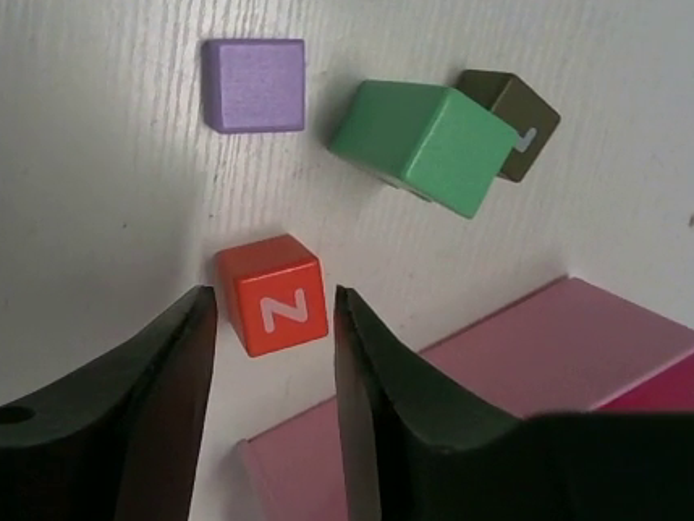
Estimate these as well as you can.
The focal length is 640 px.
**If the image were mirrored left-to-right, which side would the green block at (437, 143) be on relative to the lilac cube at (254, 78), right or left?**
left

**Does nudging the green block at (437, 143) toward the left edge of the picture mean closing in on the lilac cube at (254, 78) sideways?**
yes

